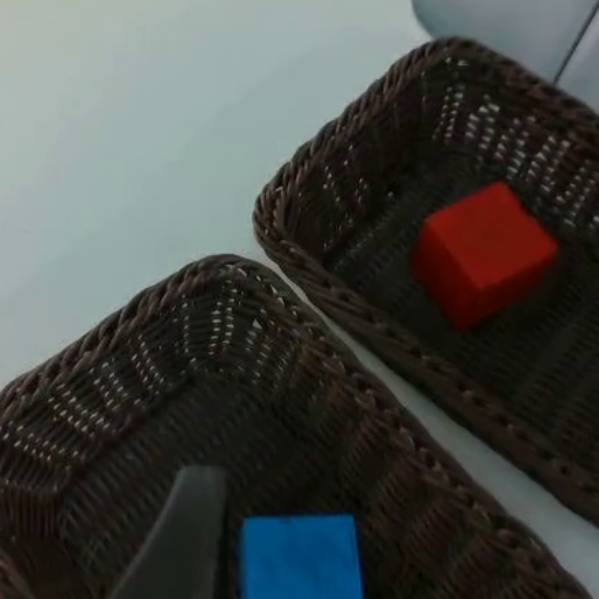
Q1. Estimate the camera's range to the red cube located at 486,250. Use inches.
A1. Roughly 16.7 in.

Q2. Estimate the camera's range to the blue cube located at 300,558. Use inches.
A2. Roughly 14.1 in.

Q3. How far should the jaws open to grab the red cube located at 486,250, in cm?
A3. Looks like 6.5 cm.

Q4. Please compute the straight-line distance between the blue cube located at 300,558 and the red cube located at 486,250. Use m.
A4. It comes to 0.181 m.

